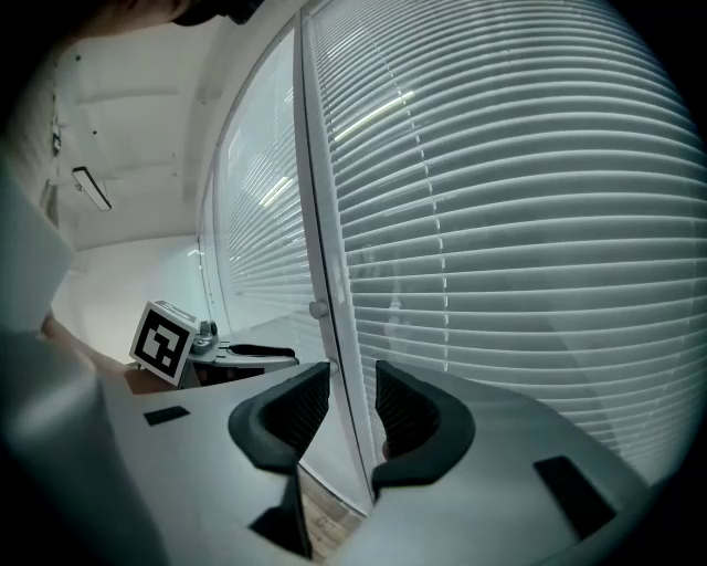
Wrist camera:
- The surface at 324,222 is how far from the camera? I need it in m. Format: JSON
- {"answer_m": 0.255}
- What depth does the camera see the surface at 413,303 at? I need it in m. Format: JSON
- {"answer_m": 0.214}
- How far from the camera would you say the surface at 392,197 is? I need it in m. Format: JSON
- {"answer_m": 0.206}
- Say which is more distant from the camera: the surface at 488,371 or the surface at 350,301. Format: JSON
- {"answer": "surface at 350,301"}
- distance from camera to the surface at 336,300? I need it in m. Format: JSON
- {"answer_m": 0.267}
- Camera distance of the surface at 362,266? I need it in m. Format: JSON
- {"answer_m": 0.257}
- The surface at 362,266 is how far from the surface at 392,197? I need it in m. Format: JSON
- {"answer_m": 0.110}
